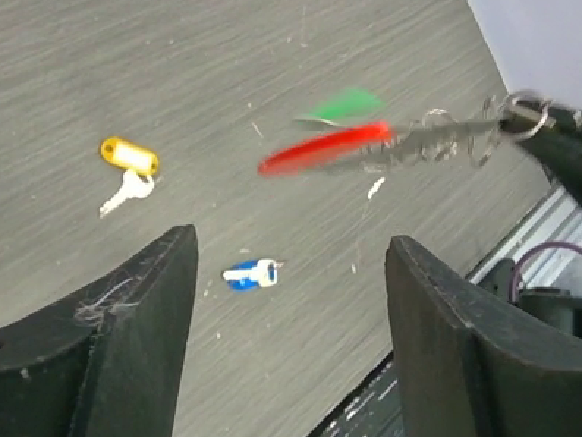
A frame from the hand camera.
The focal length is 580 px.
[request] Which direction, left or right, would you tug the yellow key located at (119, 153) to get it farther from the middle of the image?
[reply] Left.
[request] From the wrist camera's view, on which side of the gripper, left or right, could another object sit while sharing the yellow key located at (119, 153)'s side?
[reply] Left.
